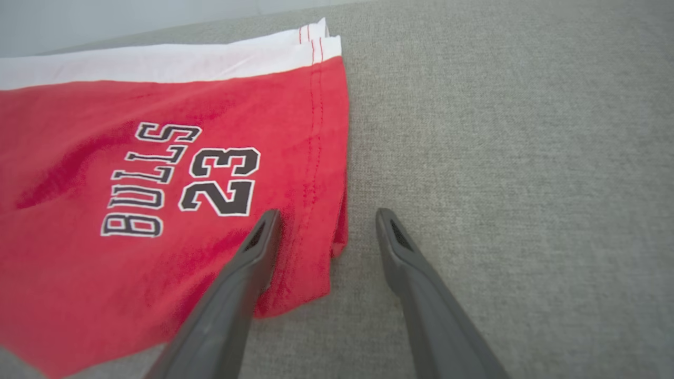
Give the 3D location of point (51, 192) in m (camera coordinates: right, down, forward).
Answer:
(-0.128, 0.002, 0.109)

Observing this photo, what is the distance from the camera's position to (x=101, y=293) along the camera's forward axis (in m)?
0.090

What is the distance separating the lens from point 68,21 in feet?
1.245

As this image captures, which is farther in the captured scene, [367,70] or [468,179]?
[367,70]

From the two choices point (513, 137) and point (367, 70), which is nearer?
point (513, 137)

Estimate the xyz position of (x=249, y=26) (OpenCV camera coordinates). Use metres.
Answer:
(-0.065, -0.121, 0.190)

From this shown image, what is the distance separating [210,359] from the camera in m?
0.055

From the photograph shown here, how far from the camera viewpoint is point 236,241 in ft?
0.319

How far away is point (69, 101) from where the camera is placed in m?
0.134

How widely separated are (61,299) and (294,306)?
8.8cm

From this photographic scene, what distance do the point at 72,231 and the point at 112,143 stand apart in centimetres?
4.3

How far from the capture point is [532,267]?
8.6 cm

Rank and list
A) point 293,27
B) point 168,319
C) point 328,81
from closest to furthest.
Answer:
point 168,319, point 328,81, point 293,27

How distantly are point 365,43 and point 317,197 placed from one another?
104 mm

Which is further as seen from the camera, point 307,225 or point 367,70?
point 367,70

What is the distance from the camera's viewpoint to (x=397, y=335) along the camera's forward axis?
8.3cm

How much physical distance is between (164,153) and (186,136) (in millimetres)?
13

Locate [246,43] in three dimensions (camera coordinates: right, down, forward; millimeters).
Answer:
(-55, -88, 156)

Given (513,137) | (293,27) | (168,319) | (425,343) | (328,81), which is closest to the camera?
(425,343)

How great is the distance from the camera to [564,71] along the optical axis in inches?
4.86

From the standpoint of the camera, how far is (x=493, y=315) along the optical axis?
0.268ft

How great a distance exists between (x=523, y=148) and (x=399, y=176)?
53mm

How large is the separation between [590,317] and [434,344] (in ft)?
0.204
